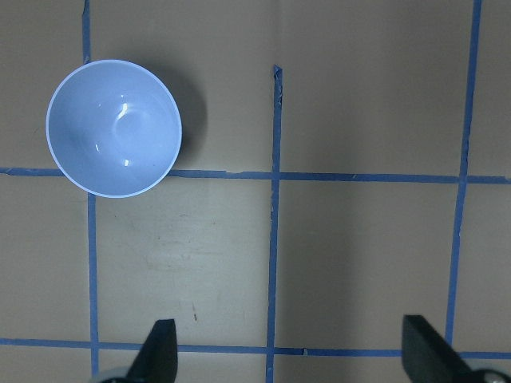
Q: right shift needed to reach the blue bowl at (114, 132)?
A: No
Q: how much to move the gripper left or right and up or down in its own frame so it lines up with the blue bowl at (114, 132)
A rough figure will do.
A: Go 0.20 m to the left and 0.10 m up.
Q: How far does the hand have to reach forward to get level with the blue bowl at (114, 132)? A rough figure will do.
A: 0.32 m from the fingertips.
